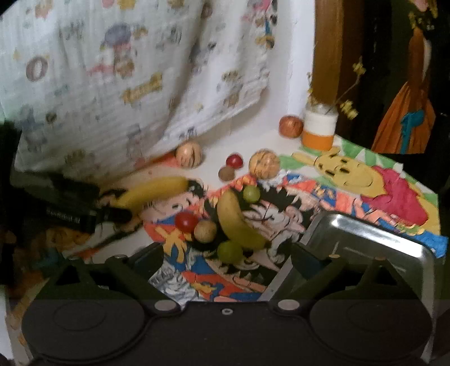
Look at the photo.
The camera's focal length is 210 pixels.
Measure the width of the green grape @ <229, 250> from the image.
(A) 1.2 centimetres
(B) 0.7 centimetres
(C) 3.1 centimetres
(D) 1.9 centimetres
C
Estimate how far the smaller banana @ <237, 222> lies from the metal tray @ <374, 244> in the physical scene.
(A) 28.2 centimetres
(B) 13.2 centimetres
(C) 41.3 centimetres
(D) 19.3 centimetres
D
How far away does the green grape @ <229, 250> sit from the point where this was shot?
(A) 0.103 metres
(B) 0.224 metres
B
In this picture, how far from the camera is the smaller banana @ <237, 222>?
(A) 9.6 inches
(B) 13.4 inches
A
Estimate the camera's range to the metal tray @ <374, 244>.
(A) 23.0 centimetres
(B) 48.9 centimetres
A
